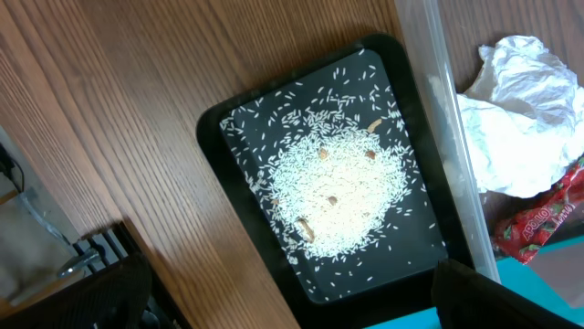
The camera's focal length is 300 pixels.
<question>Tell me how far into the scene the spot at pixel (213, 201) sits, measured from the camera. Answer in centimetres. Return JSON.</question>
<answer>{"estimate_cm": 32.5}</answer>
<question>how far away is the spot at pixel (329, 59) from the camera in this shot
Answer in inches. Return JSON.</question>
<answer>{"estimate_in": 10.6}</answer>
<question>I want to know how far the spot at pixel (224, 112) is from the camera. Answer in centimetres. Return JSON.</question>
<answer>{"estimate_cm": 28.9}</answer>
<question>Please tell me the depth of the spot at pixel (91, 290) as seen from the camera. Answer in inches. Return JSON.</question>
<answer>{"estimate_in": 2.7}</answer>
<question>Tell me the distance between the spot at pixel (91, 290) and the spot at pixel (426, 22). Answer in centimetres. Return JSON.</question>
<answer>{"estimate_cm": 21.1}</answer>
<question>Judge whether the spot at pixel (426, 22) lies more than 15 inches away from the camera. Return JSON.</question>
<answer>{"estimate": false}</answer>
